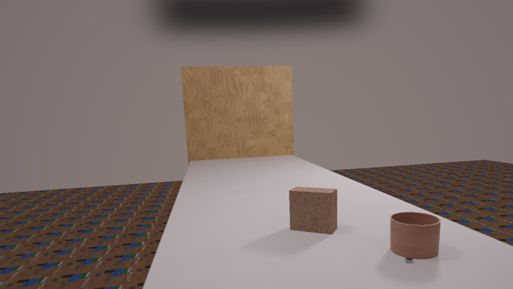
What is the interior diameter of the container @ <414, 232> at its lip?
6.6 centimeters
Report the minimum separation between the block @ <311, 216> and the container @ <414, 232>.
10.3 centimeters
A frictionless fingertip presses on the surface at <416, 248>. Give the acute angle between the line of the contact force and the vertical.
89 deg
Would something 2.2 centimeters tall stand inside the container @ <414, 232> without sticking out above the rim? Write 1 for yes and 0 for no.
1
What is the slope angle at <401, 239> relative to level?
89 deg
